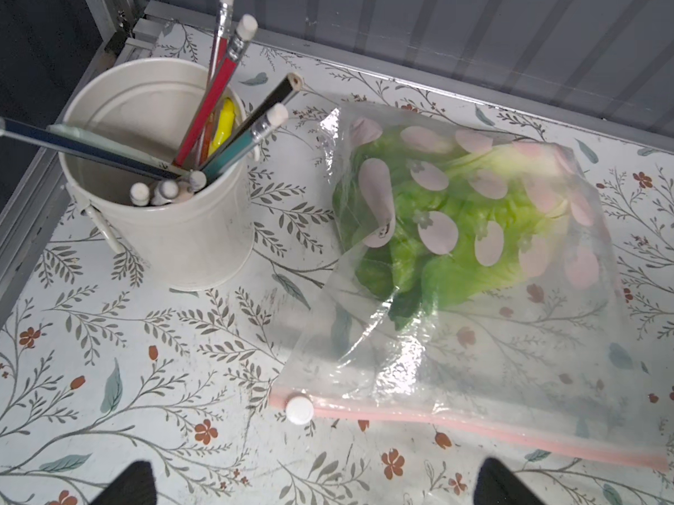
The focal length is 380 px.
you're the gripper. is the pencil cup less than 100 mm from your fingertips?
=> No
